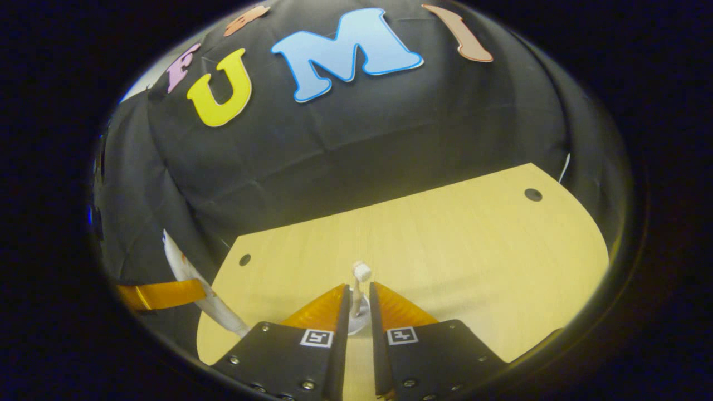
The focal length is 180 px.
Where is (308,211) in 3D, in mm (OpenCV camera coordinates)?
(-141, -24, 605)

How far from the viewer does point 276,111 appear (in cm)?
38.4

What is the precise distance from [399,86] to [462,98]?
169 millimetres

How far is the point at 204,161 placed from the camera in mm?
492

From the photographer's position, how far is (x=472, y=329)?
0.16 metres

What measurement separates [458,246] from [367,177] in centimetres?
31.0

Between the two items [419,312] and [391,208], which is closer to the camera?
[419,312]

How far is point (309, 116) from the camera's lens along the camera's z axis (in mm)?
391

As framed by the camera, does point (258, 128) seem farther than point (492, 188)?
Yes

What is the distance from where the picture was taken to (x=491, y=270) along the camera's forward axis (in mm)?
219

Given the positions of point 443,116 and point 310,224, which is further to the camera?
point 310,224

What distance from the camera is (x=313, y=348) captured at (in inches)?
2.33

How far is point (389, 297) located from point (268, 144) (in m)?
0.53

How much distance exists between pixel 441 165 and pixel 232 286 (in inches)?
26.47

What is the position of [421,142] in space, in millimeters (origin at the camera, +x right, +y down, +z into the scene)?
(177, -215, 399)

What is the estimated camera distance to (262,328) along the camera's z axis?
69 mm

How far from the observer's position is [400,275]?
0.942ft
